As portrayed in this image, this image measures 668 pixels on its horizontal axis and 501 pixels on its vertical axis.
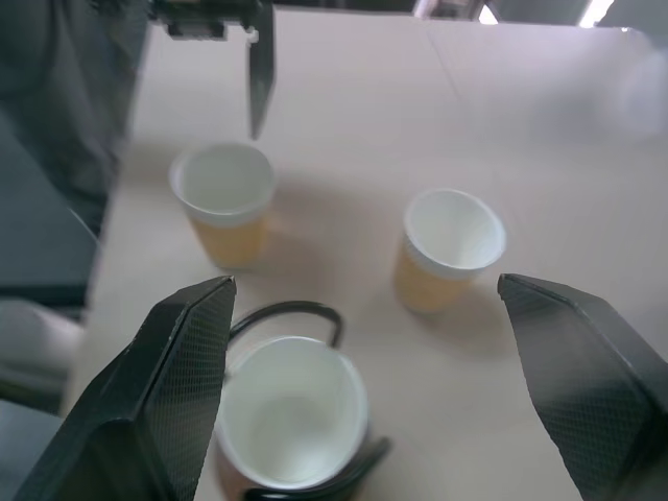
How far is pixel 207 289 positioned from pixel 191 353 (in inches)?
0.69

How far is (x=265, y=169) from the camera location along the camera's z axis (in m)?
0.319

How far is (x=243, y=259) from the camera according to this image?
1.124 ft

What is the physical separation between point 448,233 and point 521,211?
0.495 feet

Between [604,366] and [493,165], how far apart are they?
437 millimetres

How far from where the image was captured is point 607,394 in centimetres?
6.5

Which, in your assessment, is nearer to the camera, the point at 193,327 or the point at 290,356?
the point at 193,327

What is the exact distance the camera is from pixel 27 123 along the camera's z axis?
839mm

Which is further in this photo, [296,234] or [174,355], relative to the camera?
[296,234]

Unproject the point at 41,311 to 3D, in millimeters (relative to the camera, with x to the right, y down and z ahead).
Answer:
(-320, 68, 453)

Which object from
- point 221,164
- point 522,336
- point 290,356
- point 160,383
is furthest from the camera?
point 221,164

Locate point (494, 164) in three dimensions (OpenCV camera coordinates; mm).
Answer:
(188, -97, 465)

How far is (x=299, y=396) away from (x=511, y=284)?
223 mm

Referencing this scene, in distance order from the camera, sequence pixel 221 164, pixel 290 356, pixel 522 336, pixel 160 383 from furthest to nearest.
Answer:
pixel 221 164
pixel 290 356
pixel 522 336
pixel 160 383

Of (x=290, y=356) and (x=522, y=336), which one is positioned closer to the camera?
(x=522, y=336)

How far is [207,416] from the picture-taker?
0.081m

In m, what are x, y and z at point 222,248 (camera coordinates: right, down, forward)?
(-0.083, -0.001, 0.323)

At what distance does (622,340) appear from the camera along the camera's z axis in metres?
0.067

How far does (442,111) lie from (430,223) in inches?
10.26

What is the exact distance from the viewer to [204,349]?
80mm

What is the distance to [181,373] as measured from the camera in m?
0.069

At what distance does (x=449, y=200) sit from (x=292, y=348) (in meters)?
0.169

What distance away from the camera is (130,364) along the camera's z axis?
64mm
